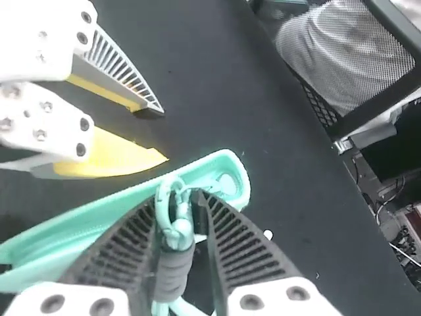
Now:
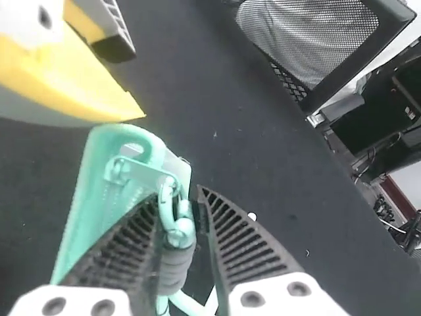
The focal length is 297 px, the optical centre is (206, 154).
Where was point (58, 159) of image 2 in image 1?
hidden
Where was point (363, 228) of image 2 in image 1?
[375, 261]
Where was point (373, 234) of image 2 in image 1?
[385, 269]
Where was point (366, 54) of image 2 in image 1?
[403, 91]
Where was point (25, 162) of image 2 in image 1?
hidden
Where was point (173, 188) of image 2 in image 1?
moved
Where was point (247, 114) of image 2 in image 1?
[277, 136]
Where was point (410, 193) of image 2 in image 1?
out of view
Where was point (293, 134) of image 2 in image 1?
[318, 161]
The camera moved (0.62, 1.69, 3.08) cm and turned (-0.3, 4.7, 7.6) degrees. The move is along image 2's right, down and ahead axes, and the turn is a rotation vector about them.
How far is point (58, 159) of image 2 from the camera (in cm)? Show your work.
Same point in image 1: hidden, so can't triangulate
Estimated depth ≈ 30.2 cm
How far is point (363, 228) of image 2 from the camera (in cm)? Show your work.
Same point in image 1: (375, 261)
Lens distortion: small
Without the rotation = (375, 261) rotated by (0.3, -4.7, -7.6) degrees = (356, 234)
Parallax in x = 356 - 363 = -7 px, too small to triangulate
Estimated depth ≈ 42.9 cm
